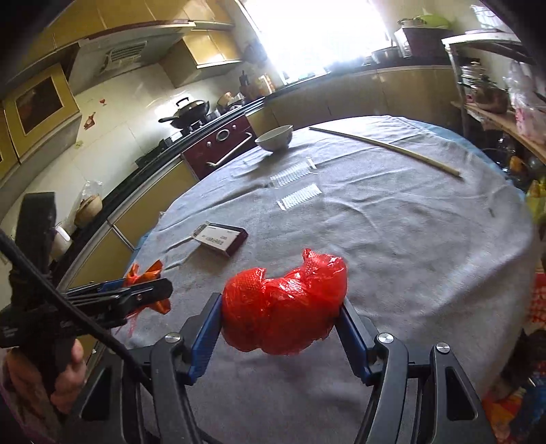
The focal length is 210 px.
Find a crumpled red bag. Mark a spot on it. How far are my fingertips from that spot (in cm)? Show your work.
Where the fingertips would meet: at (277, 298), depth ≈ 12.9 cm
Crumpled red bag: at (283, 307), depth ≈ 9.1 cm
Ahead = object depth − fingertip depth = 9.1 − 12.9 = -3.8 cm
Right of the fingertips ≈ 0.2 cm
Down from the fingertips ≈ -0.6 cm
Total distance = √(ahead² + right² + down²) = √((-3.8)² + 0.2² + (-0.6)²) = 3.9 cm
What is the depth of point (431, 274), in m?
0.148
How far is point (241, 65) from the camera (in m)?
1.559
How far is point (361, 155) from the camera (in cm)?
35.7
